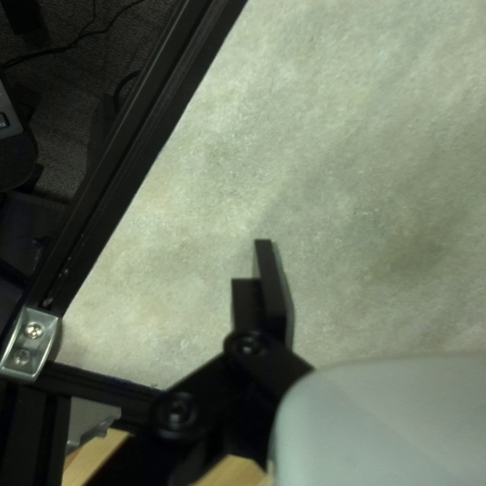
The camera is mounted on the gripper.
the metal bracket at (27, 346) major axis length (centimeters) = 3
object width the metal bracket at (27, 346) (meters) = 0.02
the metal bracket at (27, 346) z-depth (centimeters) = 24
